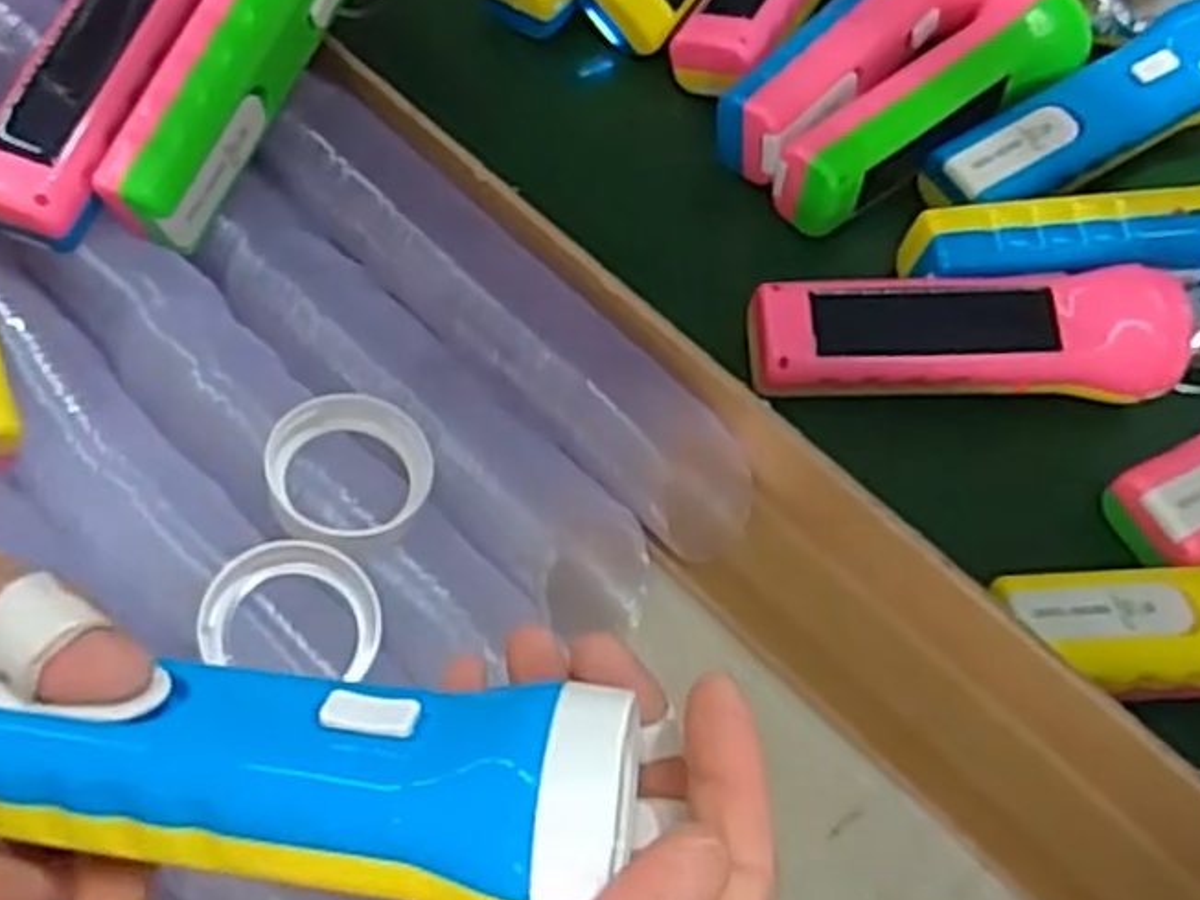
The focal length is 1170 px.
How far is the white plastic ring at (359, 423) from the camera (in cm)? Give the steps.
Edge pixels: (262, 466), (436, 466)
Physical size ≈ 5.8 cm
Size in the image = 436 - 262 = 174 px
Depth = focal length · physical size / size in the image = 1170 · 5.8 / 174 = 39.0 cm
